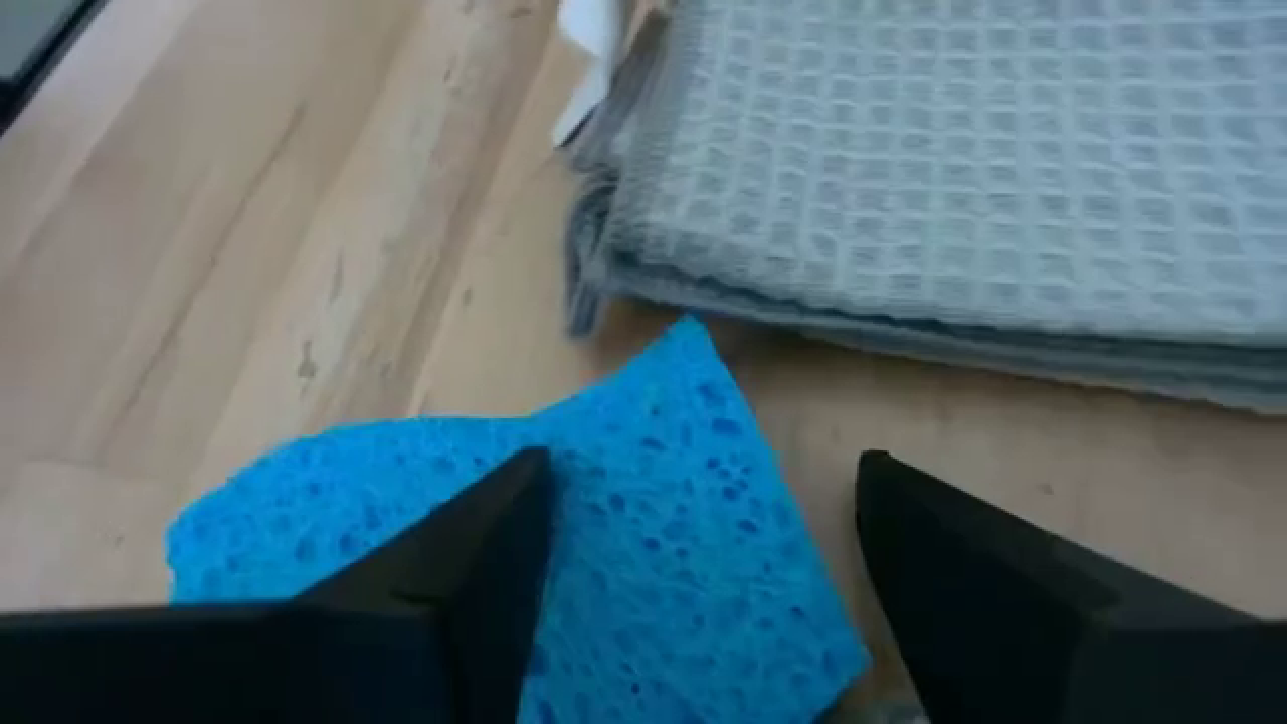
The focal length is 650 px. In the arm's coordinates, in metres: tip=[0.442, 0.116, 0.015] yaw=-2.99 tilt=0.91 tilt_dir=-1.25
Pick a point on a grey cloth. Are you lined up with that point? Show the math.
Grey cloth: at (966, 182)
Where the gripper would land if it went straight down: (712, 478)
Offset right in the picture ~ 0.047 m
Offset up in the picture ~ 0.045 m
Picture right, in the arm's axes = (cos(yaw), sin(yaw)) = (cos(-2.99), sin(-2.99)) = (-0.989, -0.151)
Picture up, in the arm's axes = (-sin(yaw), cos(yaw)) = (0.151, -0.989)
Move = offset right * picture right + offset up * picture up = 0.047 * (-0.989, -0.151) + 0.045 * (0.151, -0.989) = (-0.040, -0.052) m
Goal = tip + move = (0.442, 0.116) + (-0.040, -0.052) = (0.402, 0.064) m
Distance to move = sqrt((-0.040)**2 + (-0.052)**2) = 0.066 m
Lined up (within 0.02 m)? 0.066 >= 0.02, so no
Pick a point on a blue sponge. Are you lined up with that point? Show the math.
Blue sponge: at (564, 533)
Where the gripper would land if it went straight down: (712, 478)
Offset right in the picture ~ -0.025 m
Offset up in the picture ~ -0.008 m
Picture right, in the arm's axes = (cos(yaw), sin(yaw)) = (cos(-2.99), sin(-2.99)) = (-0.989, -0.151)
Picture up, in the arm's axes = (-sin(yaw), cos(yaw)) = (0.151, -0.989)
Move = offset right * picture right + offset up * picture up = -0.025 * (-0.989, -0.151) + (-0.008) * (0.151, -0.989) = (0.024, 0.012) m
Goal = tip + move = (0.442, 0.116) + (0.024, 0.012) = (0.466, 0.128) m
Distance to move = sqrt(0.024**2 + 0.012**2) = 0.027 m
Lined up (within 0.02 m)? 0.027 >= 0.02, so no
